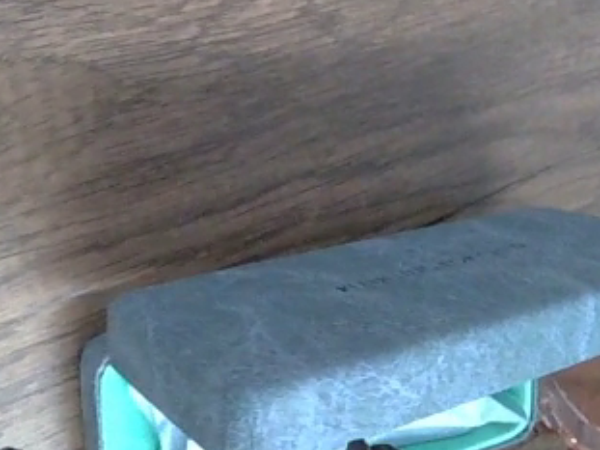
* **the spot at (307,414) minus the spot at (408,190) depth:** -12.3 cm
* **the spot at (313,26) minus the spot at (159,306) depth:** 5.9 cm
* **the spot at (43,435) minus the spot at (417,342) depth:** 4.7 cm
